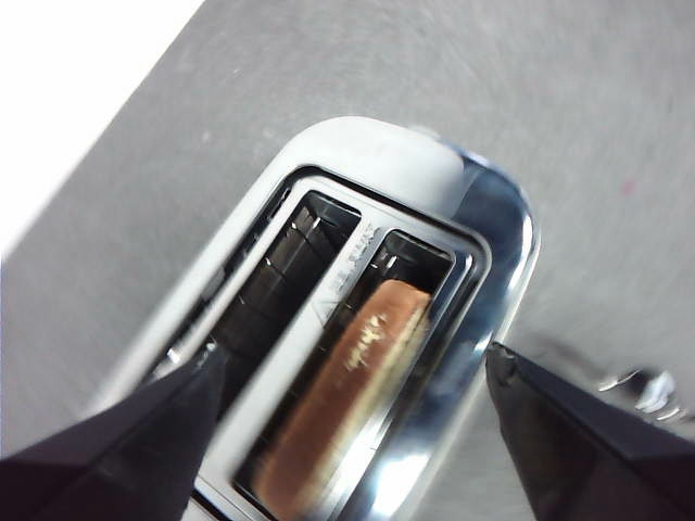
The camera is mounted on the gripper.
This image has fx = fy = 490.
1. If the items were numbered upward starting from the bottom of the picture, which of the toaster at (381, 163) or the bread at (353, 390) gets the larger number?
The toaster
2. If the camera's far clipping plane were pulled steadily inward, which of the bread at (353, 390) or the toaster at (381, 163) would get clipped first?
The toaster
